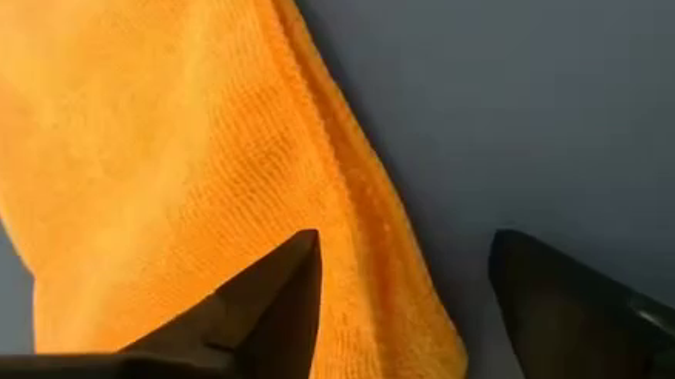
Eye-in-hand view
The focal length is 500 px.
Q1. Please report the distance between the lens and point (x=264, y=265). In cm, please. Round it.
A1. Approximately 9 centimetres

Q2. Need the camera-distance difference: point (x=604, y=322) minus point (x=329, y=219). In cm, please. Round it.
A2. Approximately -5 centimetres

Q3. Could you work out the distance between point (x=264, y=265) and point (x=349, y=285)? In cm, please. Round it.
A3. Approximately 3 centimetres

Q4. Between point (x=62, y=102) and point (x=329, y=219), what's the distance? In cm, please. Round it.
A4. Approximately 11 centimetres

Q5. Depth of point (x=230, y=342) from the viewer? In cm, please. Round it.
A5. Approximately 6 centimetres

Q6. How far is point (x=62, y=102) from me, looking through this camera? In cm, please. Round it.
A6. Approximately 17 centimetres

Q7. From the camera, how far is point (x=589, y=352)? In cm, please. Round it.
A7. Approximately 7 centimetres

